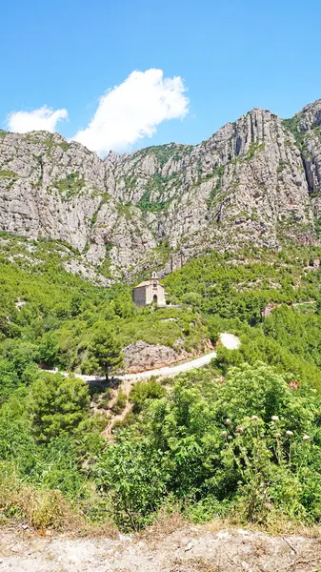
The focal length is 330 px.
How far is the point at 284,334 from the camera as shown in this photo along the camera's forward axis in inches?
1951

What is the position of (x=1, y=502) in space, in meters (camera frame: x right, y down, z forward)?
(-2.70, 3.68, 5.55)

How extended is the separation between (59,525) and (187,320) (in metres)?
36.6

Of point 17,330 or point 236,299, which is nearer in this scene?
point 17,330

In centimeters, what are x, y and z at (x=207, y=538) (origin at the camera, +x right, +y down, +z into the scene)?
(69, 375, 486)

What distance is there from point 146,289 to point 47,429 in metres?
38.8

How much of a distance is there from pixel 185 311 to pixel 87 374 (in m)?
17.9

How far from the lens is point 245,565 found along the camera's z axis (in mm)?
4203

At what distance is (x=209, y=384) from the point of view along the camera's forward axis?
1374 cm

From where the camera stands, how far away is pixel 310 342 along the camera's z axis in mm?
47531

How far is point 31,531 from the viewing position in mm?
5176

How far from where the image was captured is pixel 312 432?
10.9 meters

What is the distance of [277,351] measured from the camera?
35.7m

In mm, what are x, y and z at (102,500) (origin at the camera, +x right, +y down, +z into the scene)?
(-1087, 4018, 6109)

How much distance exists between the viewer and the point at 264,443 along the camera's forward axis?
6461mm

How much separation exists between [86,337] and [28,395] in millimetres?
11027

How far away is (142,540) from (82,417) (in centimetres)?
1835

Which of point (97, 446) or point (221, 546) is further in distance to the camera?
point (97, 446)

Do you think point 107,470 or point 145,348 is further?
point 145,348

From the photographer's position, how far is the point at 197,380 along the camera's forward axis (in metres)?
27.3

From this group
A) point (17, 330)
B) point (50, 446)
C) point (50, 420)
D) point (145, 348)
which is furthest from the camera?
point (17, 330)

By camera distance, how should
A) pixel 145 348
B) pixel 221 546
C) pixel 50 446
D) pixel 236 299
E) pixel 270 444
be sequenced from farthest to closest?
pixel 236 299, pixel 145 348, pixel 50 446, pixel 270 444, pixel 221 546

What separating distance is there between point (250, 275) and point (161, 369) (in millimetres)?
48513
